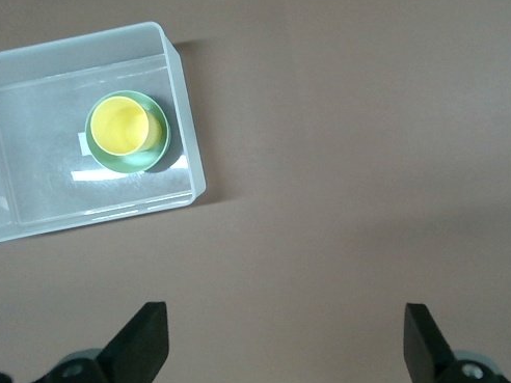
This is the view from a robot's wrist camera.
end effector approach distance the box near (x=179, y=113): 0.369 m
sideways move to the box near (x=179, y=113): left: 0.163 m
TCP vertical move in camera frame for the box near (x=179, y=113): up
